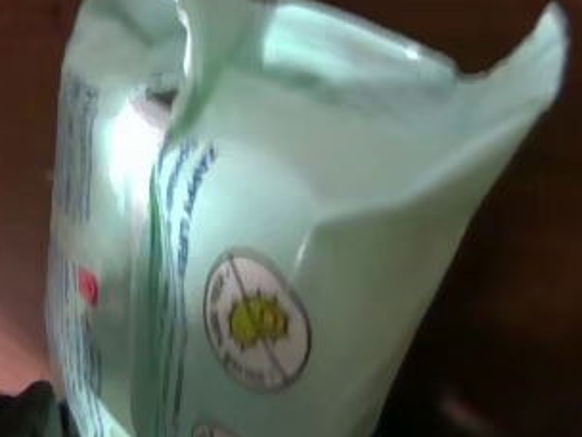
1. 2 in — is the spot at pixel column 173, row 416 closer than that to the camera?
Nope
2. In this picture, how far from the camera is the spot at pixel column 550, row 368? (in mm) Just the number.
85
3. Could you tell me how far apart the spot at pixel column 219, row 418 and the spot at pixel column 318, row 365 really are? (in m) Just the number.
0.016
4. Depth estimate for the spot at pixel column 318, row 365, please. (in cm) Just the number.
6.6
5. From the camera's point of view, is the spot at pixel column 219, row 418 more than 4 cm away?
Yep
